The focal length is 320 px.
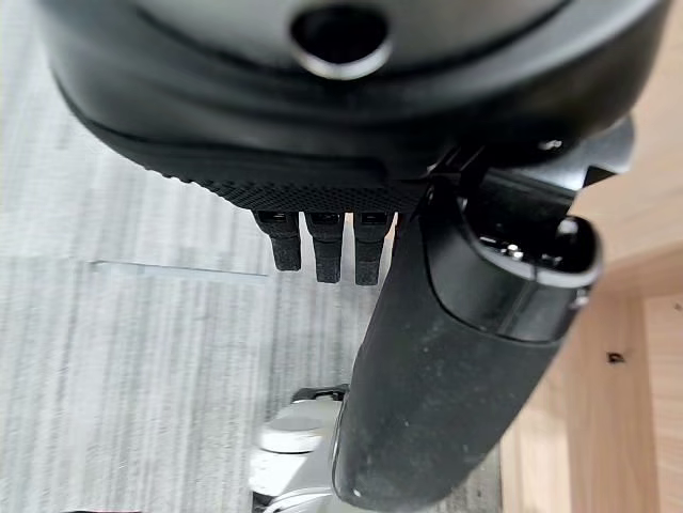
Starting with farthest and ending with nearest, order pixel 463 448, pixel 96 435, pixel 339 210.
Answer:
pixel 96 435
pixel 339 210
pixel 463 448

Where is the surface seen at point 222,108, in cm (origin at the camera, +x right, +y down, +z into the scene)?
(-2.0, -2.4, 5.0)

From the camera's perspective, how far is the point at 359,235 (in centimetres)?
14.4

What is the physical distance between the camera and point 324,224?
14.1cm

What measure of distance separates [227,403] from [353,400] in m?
0.589

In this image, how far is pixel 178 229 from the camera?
0.614 metres

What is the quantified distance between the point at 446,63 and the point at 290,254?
0.455 feet

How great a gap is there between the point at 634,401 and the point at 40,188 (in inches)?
47.65

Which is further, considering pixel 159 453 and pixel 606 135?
pixel 159 453

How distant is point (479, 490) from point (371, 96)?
807 mm

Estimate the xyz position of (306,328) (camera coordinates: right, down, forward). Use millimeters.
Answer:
(-97, 114, 637)

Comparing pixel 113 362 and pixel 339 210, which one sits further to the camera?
pixel 113 362

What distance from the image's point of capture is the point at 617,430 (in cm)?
66.5

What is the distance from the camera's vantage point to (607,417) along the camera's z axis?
0.664 metres

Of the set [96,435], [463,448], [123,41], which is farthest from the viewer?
[96,435]

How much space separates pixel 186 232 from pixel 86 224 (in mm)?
159

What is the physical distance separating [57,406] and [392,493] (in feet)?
2.231

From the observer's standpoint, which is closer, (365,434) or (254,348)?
(365,434)

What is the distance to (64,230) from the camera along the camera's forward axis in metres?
0.570

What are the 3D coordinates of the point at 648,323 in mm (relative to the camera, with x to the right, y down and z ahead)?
(605, 110, 683)

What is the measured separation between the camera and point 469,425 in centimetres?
6.4

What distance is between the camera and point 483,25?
0.138 ft

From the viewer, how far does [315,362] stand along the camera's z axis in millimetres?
630
